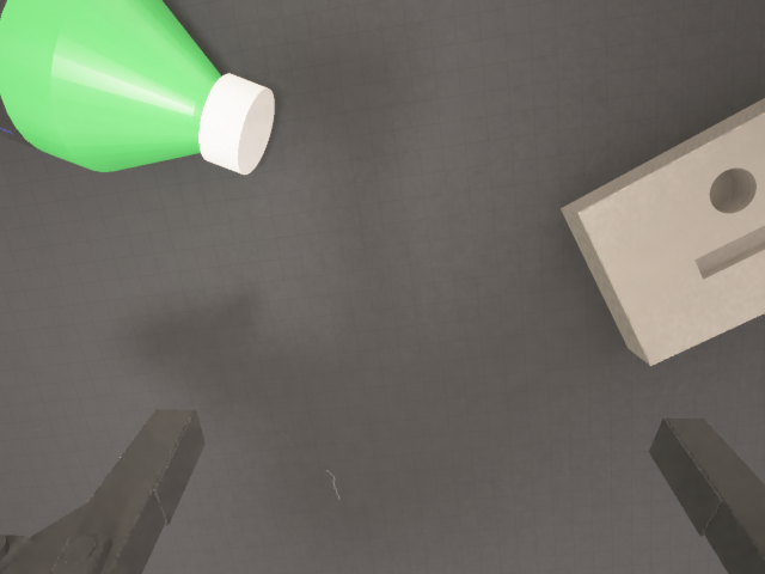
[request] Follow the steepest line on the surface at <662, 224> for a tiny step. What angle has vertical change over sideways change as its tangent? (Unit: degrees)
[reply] About 0 degrees.
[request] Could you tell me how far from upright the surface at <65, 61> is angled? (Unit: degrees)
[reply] About 59 degrees.
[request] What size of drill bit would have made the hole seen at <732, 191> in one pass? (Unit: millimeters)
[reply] About 16 mm.
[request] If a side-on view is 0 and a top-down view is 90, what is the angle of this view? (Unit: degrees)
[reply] About 75 degrees.
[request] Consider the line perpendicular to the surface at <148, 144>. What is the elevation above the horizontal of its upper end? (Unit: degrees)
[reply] About 33 degrees.
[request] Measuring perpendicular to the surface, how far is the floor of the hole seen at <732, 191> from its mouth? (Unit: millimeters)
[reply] About 12 mm.
